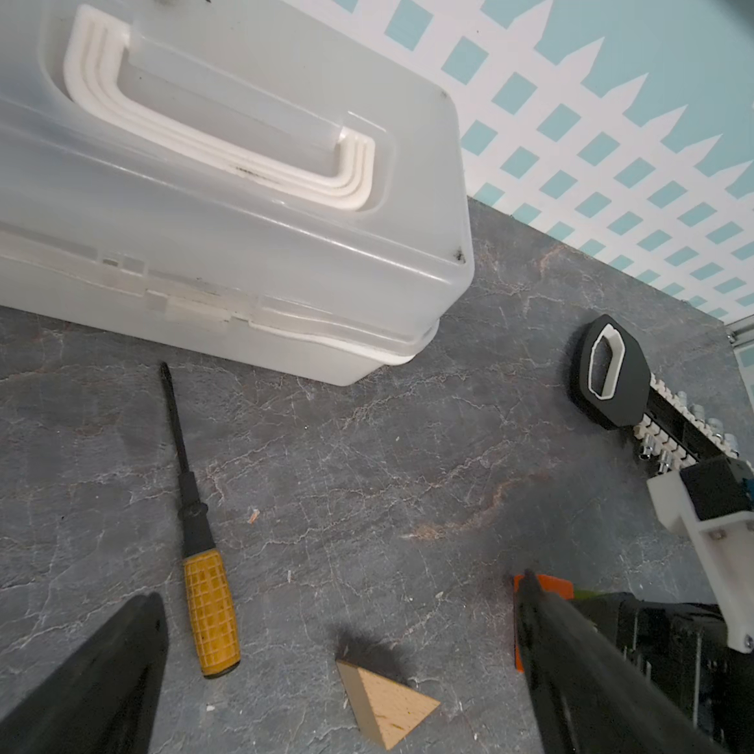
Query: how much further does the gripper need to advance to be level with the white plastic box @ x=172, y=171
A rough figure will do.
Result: 12 centimetres
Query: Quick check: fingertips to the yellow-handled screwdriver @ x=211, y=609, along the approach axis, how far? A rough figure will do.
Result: 8 centimetres
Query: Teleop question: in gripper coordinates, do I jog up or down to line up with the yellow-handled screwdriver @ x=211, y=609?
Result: down
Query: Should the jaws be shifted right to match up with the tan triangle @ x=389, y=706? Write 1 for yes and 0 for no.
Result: 1
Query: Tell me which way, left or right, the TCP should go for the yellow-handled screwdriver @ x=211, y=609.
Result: left
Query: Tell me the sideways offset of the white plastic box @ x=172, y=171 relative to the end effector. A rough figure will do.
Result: 6 centimetres to the left
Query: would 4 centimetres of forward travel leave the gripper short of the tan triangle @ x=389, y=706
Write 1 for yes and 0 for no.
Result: 1
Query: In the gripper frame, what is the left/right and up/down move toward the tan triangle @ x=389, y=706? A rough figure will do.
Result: 3 centimetres to the right / 16 centimetres down
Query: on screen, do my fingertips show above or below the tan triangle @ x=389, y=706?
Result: above
